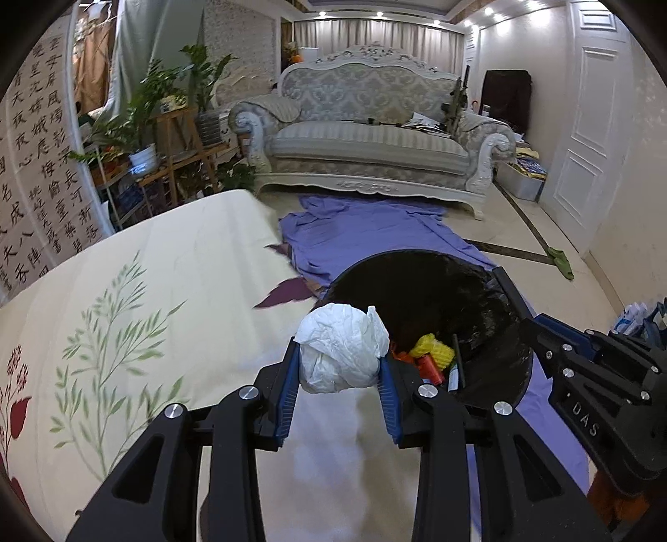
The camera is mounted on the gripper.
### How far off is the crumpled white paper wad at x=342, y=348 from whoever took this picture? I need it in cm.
9.9

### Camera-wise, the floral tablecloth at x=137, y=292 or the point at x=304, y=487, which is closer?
point at x=304, y=487

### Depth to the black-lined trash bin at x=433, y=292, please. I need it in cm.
37.8

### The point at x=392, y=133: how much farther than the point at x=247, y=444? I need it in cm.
128.1

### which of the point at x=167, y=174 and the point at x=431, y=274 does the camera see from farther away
point at x=167, y=174

